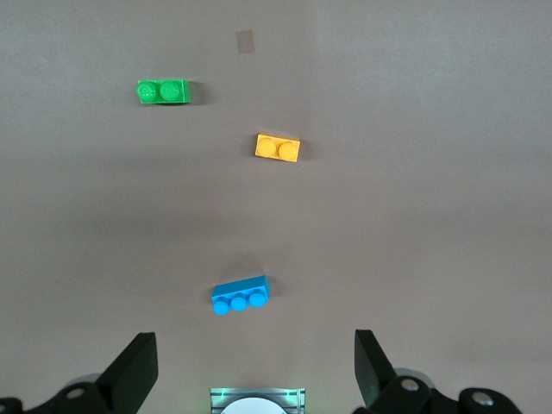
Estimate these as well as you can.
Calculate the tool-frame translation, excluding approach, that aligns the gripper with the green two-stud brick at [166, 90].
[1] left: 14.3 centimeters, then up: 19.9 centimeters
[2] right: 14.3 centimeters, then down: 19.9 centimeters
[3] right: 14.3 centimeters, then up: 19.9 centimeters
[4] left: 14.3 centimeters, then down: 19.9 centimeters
1
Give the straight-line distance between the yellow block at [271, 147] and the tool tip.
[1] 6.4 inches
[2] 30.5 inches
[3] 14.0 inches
3
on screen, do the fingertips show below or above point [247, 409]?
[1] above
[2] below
1
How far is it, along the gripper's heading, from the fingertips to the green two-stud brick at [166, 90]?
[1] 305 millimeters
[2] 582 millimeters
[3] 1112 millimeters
1
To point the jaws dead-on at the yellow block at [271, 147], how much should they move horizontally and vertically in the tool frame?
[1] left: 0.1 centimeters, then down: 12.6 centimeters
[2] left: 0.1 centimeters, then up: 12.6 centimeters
2
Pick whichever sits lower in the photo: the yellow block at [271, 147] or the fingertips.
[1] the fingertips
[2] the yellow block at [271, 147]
1
